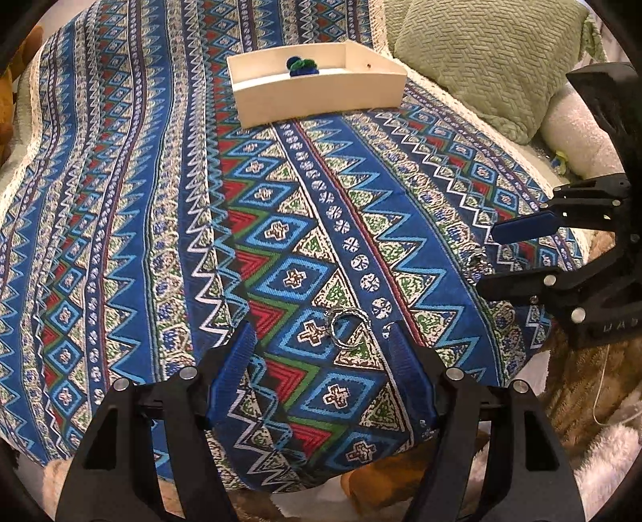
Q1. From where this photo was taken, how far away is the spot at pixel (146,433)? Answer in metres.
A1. 0.052 m

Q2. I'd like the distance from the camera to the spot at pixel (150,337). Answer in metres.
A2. 0.127 m

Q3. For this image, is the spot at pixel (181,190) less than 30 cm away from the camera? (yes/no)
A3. Yes

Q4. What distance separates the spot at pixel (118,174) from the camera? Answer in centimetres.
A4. 20.9 cm

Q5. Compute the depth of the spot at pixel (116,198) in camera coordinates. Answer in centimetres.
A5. 18.9 cm

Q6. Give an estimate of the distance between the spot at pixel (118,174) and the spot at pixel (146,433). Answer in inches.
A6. 11.5 in

